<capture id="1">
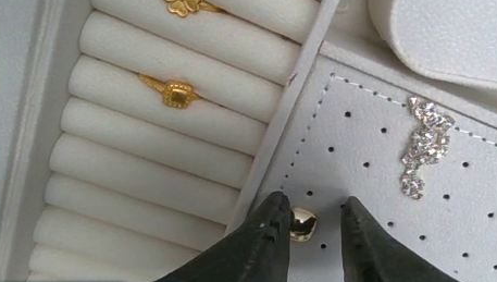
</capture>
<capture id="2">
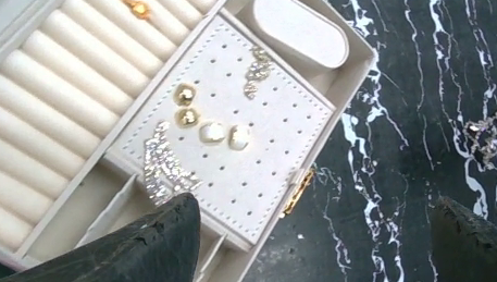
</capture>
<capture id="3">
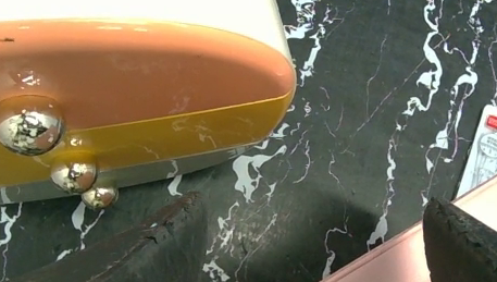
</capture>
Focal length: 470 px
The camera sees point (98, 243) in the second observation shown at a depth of 107 mm.
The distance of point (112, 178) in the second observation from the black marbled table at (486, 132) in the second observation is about 391 mm.
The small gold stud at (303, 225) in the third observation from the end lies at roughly 147 mm from the camera.
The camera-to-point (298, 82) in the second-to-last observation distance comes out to 301 mm.
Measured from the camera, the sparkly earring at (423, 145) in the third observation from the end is 133 mm away.
